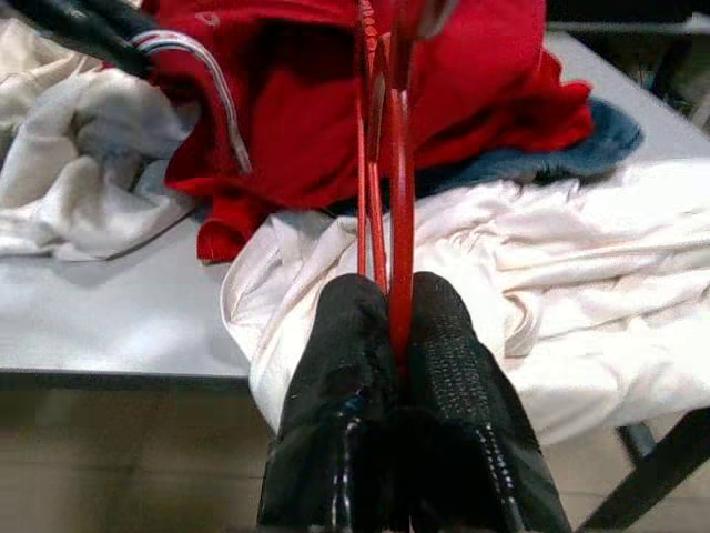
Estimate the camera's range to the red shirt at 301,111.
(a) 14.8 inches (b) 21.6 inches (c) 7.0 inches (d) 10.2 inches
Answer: d
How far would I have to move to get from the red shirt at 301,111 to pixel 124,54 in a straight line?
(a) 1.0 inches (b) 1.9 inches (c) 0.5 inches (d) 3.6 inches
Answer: d
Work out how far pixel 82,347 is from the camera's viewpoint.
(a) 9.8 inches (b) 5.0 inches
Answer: a
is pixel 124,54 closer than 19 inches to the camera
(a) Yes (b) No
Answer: a
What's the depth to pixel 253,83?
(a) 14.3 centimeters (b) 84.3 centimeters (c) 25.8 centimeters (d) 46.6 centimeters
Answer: c
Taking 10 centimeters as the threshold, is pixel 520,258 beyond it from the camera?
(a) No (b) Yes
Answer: b
